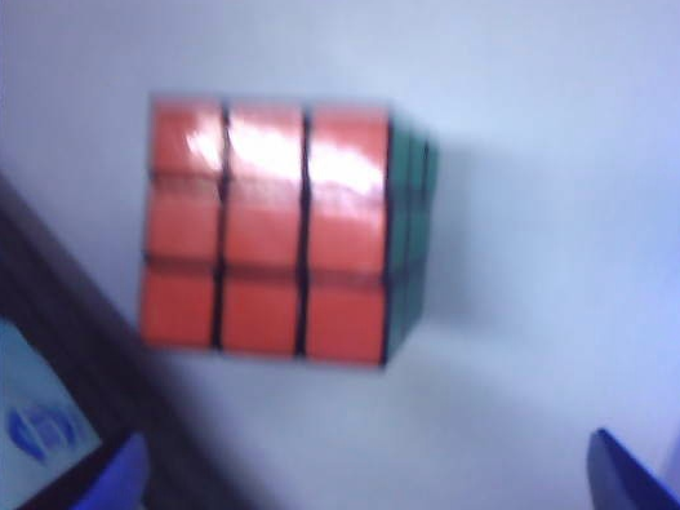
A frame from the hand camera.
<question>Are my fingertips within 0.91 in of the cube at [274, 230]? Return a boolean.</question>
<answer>False</answer>
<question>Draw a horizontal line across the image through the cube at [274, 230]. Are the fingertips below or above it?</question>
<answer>Below</answer>
